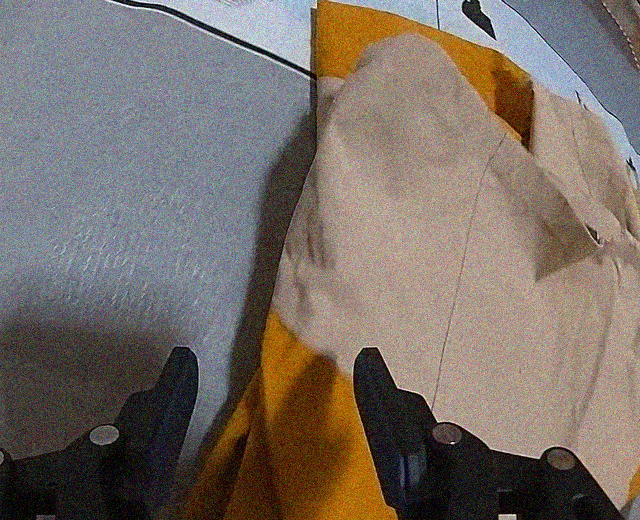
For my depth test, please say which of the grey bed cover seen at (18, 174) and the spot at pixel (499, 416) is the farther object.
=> spot at pixel (499, 416)
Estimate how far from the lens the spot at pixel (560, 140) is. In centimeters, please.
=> 31.7
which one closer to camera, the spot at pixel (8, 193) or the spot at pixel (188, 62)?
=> spot at pixel (8, 193)
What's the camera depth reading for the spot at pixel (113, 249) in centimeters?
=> 16.1
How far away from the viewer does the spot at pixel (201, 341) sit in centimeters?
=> 17.4
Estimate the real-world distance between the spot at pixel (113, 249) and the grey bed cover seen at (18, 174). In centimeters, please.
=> 5.9
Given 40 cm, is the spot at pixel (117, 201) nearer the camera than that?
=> yes
